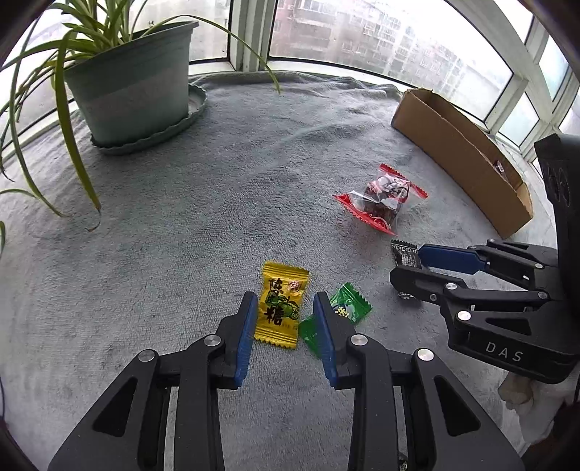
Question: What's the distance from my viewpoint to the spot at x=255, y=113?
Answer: 22.5 centimetres

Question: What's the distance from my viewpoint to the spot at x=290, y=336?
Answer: 11.8 centimetres

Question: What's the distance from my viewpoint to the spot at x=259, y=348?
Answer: 11.5 centimetres

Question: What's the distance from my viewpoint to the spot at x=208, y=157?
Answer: 17.9 centimetres

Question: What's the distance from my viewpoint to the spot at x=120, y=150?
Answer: 16.0 centimetres

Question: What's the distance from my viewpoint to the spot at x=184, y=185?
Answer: 16.1 centimetres

